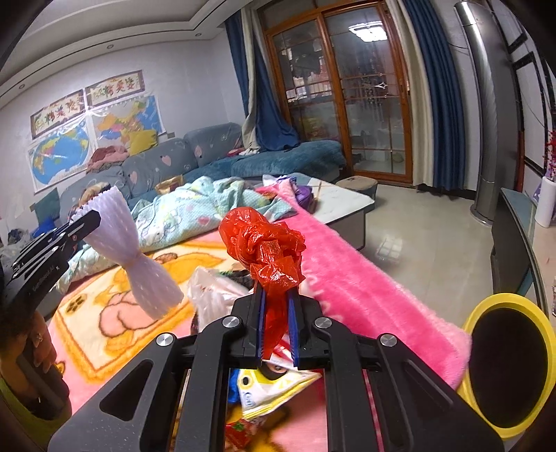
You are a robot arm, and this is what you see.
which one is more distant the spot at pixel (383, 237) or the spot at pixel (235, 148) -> the spot at pixel (235, 148)
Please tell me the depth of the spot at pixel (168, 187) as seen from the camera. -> 3 ft
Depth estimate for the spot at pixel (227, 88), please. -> 9 ft
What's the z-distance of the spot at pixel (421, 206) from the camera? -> 5 ft
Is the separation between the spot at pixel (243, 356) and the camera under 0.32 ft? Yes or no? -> yes
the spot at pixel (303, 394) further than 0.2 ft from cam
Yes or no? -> yes
